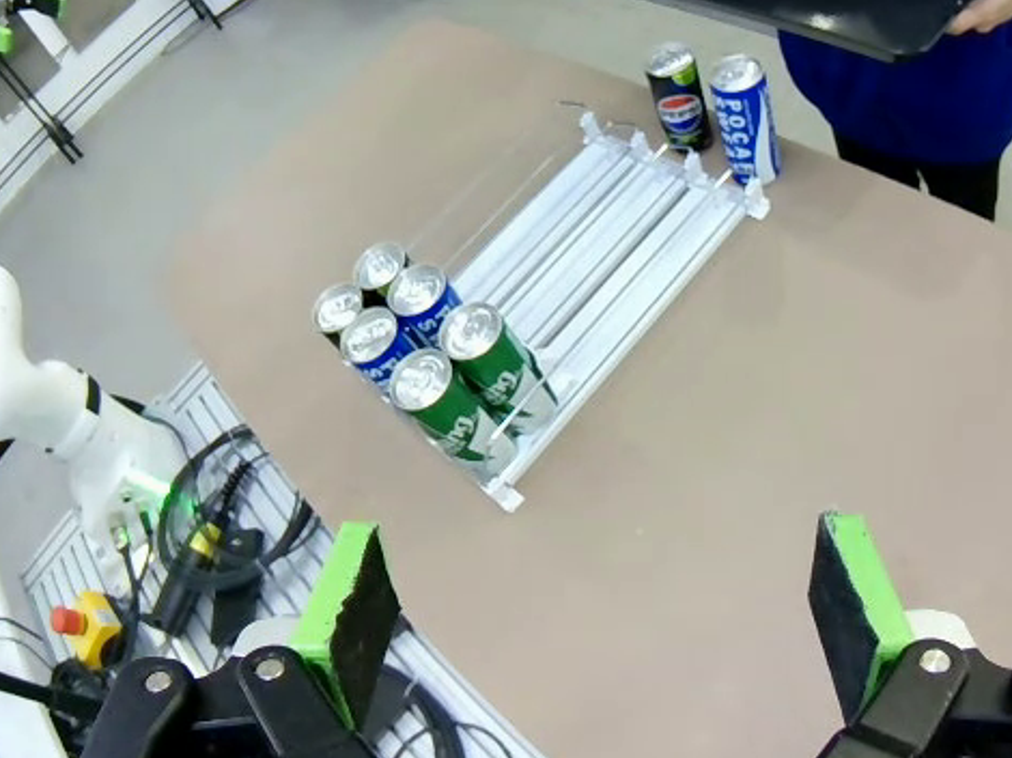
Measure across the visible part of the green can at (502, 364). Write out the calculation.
Physical size ≈ 5.2 cm
Edges: (473, 387), (524, 347)
Apparent size = √((524 - 473)² + (387 - 347)²) = 65 px
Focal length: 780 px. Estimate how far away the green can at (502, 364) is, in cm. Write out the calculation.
Depth = focal length × physical size / apparent size = 780 × 5.2 / 65 = 62.4 cm
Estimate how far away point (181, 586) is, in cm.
80.3
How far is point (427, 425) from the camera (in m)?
0.57
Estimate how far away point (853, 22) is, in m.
0.71
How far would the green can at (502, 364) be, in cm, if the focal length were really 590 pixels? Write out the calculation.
Depth = focal length × physical size / apparent size = 590 × 5.2 / 65 = 47.2 cm
